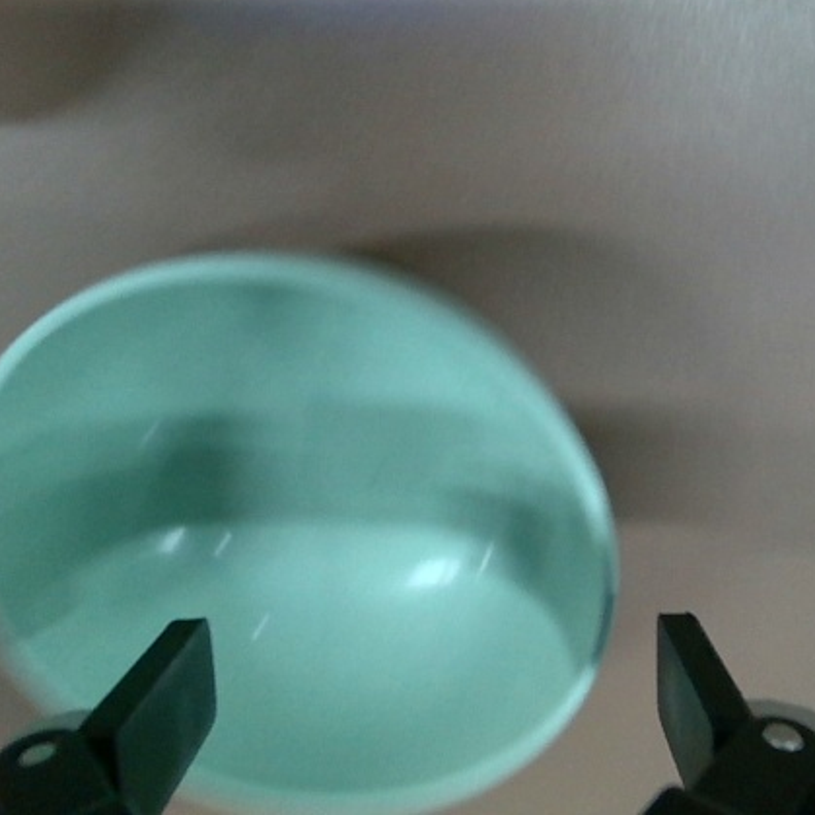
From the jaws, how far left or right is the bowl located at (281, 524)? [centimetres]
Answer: Left 4.6 cm
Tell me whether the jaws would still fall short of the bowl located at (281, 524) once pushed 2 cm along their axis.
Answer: Yes
